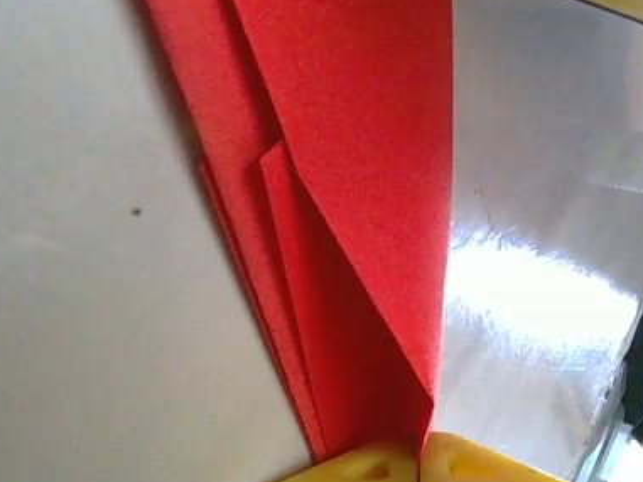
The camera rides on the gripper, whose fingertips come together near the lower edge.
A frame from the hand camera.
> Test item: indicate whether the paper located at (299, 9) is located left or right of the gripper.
Left.
